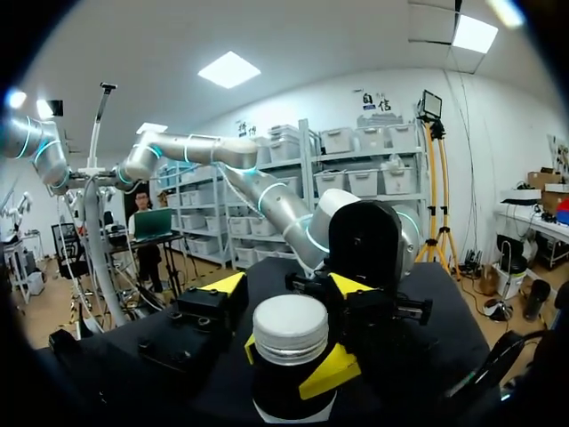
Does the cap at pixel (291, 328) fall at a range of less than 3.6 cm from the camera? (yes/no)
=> no
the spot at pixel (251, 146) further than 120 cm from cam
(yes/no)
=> no
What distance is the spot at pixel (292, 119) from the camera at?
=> around 245.1 cm
